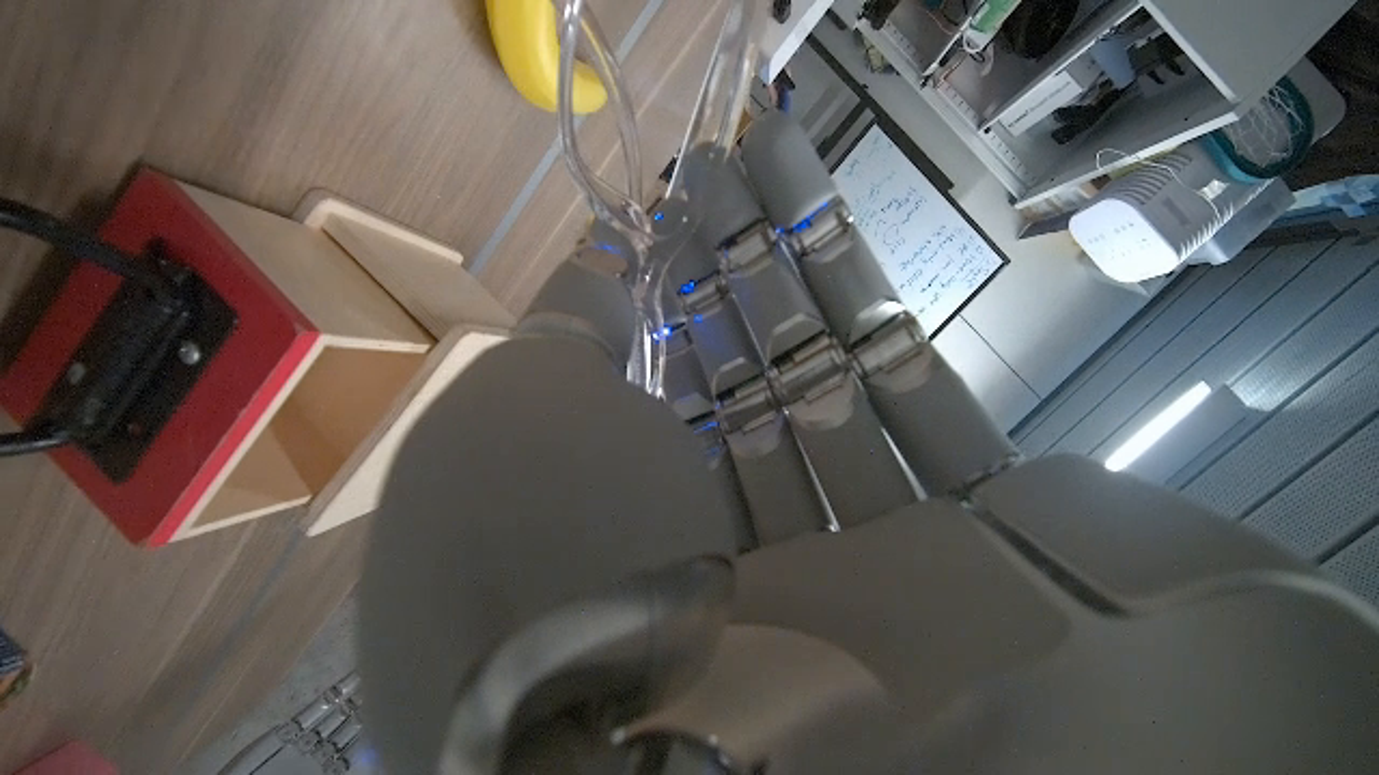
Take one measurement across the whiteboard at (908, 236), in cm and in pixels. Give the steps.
Actual size ≈ 75.1 cm
Endpoints: (841, 165), (967, 297)
Apparent size = √((967 - 841)² + (297 - 165)²) = 182 px
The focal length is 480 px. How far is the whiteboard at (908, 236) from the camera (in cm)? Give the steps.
Distance from the camera = focal length · actual size / apparent size = 480 · 75.1 / 182 = 198.1 cm
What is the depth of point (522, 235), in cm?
47.9
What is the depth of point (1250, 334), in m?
1.68
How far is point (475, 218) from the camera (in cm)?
39.6
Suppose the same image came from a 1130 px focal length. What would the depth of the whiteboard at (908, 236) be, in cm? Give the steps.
Distance from the camera = focal length · actual size / apparent size = 1130 · 75.1 / 182 = 466.3 cm
